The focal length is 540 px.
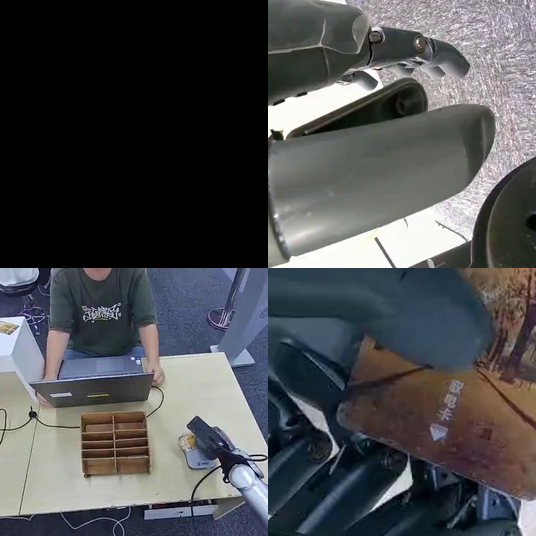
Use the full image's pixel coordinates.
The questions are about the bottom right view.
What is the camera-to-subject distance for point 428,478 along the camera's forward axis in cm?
12.9

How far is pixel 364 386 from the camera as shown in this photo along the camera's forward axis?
132 mm

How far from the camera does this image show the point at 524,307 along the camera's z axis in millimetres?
122

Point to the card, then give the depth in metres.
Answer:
(514, 309), 0.122 metres

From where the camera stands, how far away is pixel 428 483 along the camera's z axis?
0.424 feet
